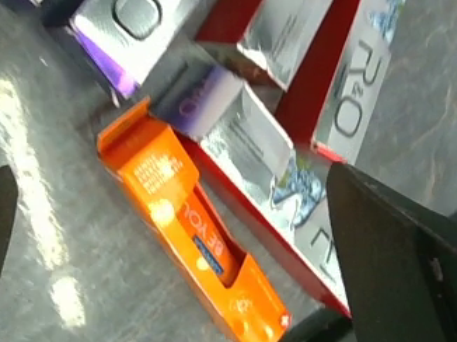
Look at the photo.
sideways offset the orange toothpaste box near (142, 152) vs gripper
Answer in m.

left 0.016 m

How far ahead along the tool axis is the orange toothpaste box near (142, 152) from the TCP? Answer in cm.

8.4 cm

